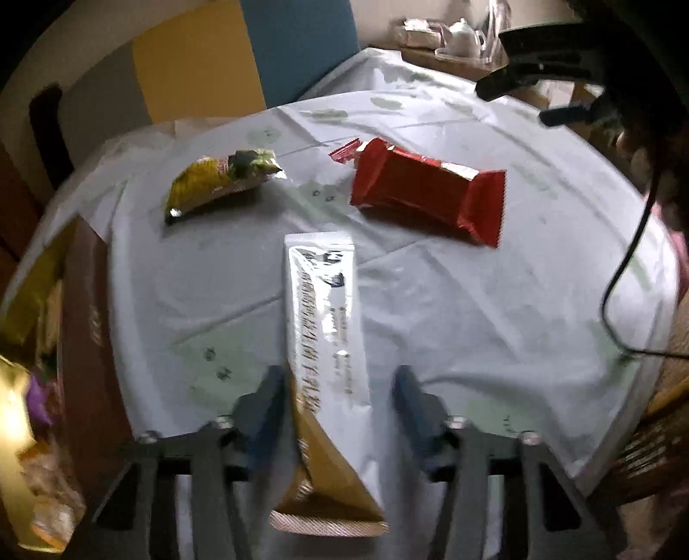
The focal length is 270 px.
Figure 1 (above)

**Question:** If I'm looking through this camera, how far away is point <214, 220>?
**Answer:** 7.7 inches

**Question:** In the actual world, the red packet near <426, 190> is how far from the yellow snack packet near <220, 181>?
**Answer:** 6.5 inches

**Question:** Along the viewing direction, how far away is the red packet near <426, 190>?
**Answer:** 6.7 inches

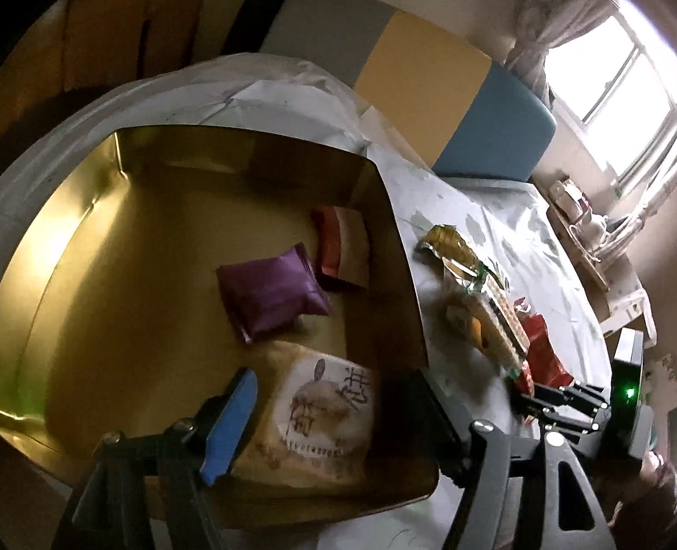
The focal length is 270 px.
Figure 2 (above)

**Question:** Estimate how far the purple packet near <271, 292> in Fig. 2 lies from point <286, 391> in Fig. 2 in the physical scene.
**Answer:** 2.3 inches

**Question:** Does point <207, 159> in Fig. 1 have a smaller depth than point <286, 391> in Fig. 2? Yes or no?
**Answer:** no

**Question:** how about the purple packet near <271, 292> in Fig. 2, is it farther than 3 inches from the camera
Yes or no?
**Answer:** yes

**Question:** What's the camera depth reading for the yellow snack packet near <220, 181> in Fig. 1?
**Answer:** 7.5 inches

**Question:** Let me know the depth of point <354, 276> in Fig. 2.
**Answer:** 8.2 inches

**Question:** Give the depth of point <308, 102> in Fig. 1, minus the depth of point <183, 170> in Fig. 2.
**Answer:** 4.0 inches

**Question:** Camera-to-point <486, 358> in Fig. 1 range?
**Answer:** 4.9 inches

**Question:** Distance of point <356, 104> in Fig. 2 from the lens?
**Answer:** 29.9 inches

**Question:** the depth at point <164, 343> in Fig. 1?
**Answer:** 5.5 inches

